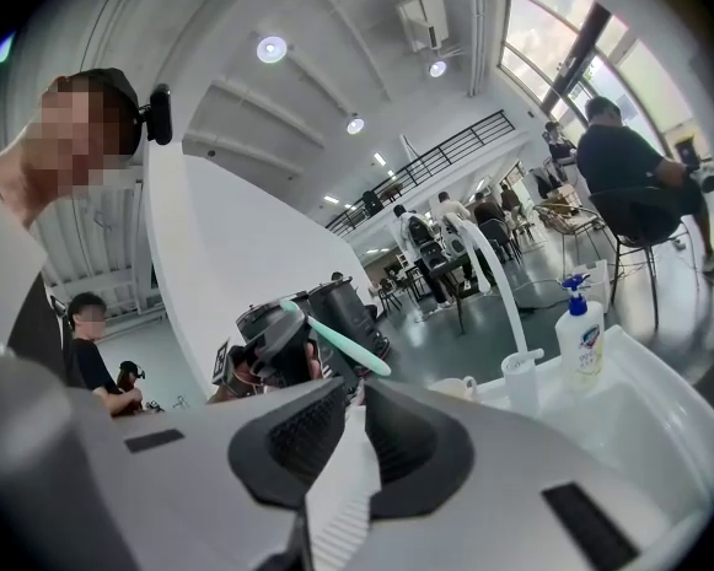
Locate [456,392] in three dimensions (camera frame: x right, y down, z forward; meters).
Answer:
(0.178, 0.190, 0.280)

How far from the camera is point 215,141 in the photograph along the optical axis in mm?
3265

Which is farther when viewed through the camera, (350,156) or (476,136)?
(350,156)

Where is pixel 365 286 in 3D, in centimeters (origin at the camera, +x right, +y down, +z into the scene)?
(18.4, 2.7, 402.2)

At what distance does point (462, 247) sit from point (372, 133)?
606.6 cm

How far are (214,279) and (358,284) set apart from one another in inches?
122.95

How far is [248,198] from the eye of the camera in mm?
2375

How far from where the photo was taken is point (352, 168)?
6.27 meters

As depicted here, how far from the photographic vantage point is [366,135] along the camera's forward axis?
17.088ft

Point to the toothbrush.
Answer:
(342, 344)

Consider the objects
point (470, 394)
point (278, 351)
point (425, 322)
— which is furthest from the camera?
point (425, 322)

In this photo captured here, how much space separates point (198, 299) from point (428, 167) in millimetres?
6466

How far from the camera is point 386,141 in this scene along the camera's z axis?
18.083 ft

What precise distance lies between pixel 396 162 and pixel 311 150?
3.23 metres

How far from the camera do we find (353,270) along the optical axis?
12.879 ft

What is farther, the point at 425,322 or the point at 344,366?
the point at 425,322

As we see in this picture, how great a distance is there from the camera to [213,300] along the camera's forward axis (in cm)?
71.1

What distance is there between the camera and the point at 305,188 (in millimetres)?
6290
